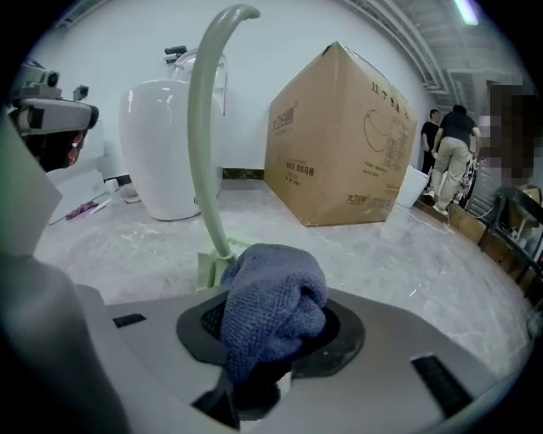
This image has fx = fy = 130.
How much farther from the camera is the spot at pixel (264, 134) than the spot at pixel (322, 134)? No need to be exact. Tell me briefly.
Answer: About 603 millimeters.
How far apart, point to point, are the spot at pixel (264, 134) and the spot at pixel (331, 145)? No need to be exact. Tell me briefly.
Answer: Around 796 millimeters, point to point.
Which is the far one, the spot at pixel (331, 145) or the spot at pixel (352, 243)? Tell me briefly.
Answer: That would be the spot at pixel (352, 243).
Check if the spot at pixel (266, 234) is closer to camera than the spot at pixel (235, 239).
Answer: no
Estimate how far the spot at pixel (266, 234) lies from the spot at pixel (256, 107) in the physical scene. No need to be exact. Tell me briefly.
Answer: Approximately 998 millimeters.
Depth to the spot at pixel (256, 107), please. No need to be exact. Tell me briefly.
Answer: 816 millimeters from the camera.
